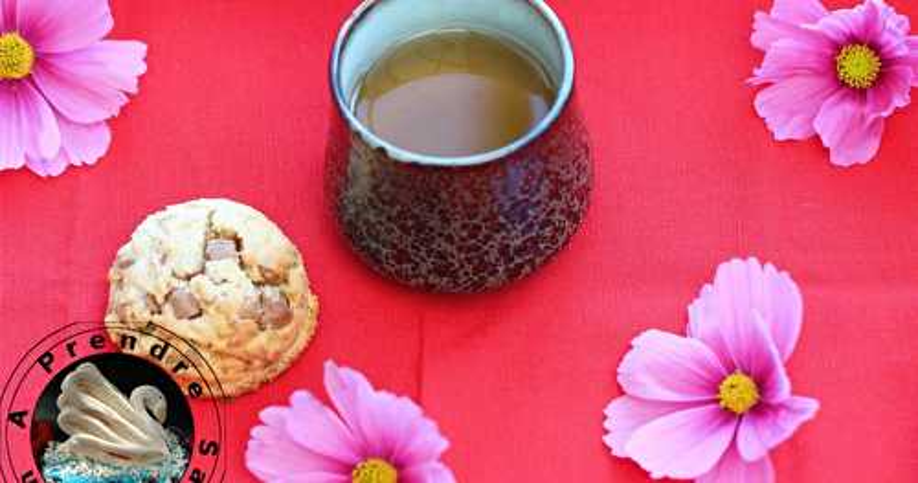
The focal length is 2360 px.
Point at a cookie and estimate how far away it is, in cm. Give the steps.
Pixel: (215, 291)
Opposite edges: (127, 243), (309, 340)
Apparent size = √((309 - 127)² + (340 - 243)²) = 206 px
True size ≈ 7.0 cm
Depth = focal length · true size / apparent size = 2360 · 7.0 / 206 = 80.2 cm
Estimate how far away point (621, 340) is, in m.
0.82
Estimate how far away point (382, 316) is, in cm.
82.4
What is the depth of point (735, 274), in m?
0.81
